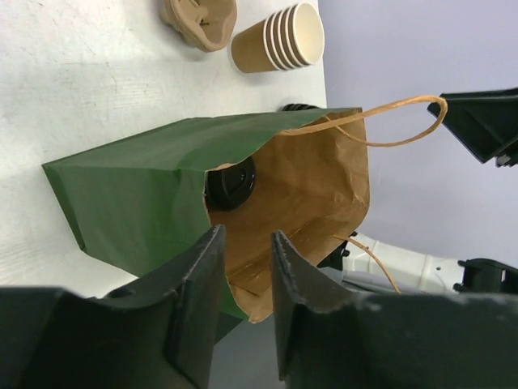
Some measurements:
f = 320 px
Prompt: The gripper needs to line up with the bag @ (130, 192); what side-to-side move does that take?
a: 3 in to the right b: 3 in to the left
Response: b

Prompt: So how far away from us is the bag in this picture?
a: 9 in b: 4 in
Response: a

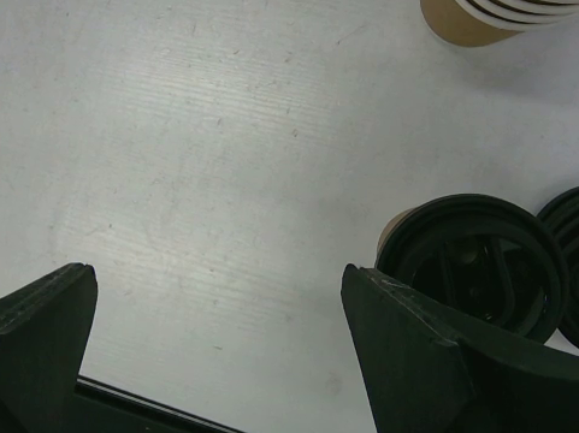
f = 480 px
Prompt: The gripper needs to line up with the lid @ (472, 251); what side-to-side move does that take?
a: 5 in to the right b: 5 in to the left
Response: a

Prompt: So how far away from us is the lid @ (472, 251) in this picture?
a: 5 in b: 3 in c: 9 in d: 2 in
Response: c

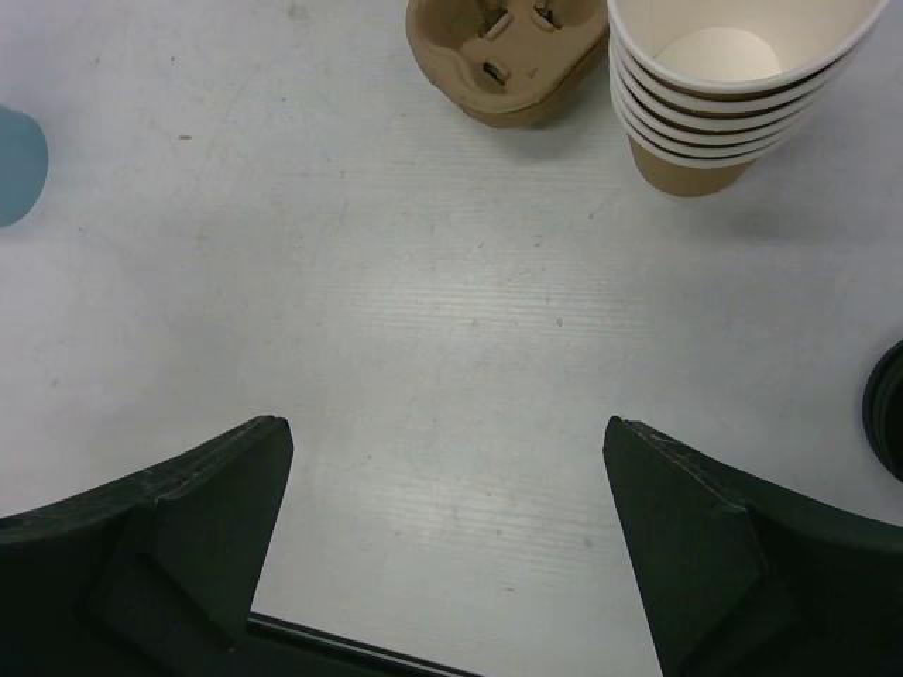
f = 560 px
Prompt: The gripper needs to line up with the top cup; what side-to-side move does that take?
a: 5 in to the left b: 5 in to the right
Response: b

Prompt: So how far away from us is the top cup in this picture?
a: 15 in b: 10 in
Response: b

